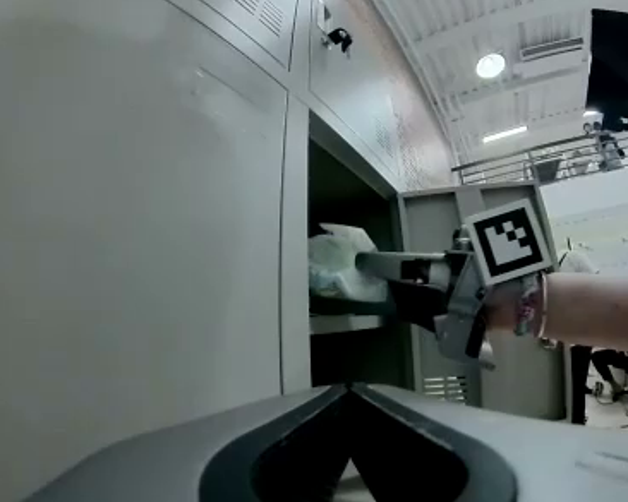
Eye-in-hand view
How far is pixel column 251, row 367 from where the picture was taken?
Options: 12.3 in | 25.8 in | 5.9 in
5.9 in

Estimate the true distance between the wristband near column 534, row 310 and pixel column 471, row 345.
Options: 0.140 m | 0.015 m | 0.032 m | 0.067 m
0.067 m

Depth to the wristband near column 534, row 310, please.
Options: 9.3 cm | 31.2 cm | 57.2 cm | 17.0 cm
17.0 cm

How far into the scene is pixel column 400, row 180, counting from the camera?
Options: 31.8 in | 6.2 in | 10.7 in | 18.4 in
18.4 in

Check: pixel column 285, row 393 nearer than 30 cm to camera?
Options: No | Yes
Yes

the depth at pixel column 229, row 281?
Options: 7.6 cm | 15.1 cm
15.1 cm

